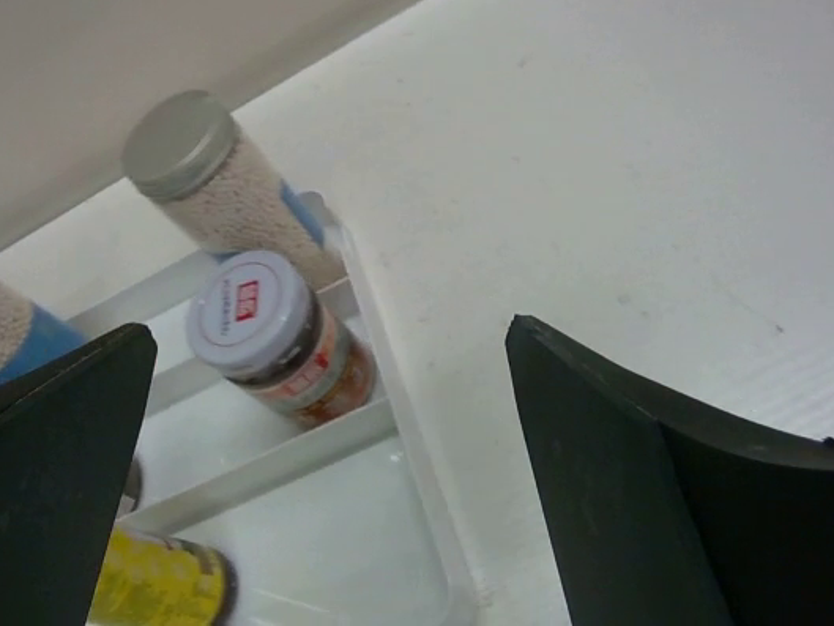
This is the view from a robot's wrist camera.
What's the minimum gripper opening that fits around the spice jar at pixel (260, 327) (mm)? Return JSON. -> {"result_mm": 54}
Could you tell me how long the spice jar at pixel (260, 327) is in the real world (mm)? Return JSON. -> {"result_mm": 96}
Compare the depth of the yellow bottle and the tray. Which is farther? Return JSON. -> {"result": "tray"}
